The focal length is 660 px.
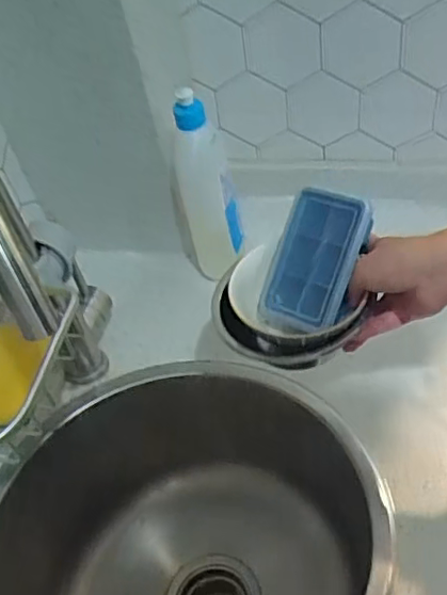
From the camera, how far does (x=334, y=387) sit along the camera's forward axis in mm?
660

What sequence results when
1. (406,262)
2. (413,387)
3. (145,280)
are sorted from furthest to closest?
1. (145,280)
2. (413,387)
3. (406,262)

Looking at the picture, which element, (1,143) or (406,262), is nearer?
(406,262)

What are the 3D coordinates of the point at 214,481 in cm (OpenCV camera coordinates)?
(-1.1, 22.7, 79.8)

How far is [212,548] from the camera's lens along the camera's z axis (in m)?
0.792

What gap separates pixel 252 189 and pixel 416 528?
49.4cm

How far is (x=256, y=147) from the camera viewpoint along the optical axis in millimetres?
876

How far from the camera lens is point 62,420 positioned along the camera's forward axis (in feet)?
2.275

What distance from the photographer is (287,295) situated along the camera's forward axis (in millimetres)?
562

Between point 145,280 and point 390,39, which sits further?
point 145,280

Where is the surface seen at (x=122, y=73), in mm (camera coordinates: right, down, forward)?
(-97, -215, 670)

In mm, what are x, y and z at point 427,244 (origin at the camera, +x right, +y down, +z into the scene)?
(149, -38, 477)

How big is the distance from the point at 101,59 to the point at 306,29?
0.236m

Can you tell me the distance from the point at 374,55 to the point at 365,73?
1.03 inches

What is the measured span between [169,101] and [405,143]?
0.298 meters

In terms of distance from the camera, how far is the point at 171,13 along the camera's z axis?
0.766 meters

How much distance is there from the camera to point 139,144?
0.754m

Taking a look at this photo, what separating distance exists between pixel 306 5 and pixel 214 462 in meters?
0.523

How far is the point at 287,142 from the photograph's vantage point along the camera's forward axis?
0.861 metres

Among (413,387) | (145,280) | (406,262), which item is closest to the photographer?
(406,262)

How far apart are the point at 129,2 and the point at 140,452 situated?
50.7 centimetres

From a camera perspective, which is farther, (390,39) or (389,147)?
(389,147)

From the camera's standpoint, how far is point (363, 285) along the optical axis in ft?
1.712
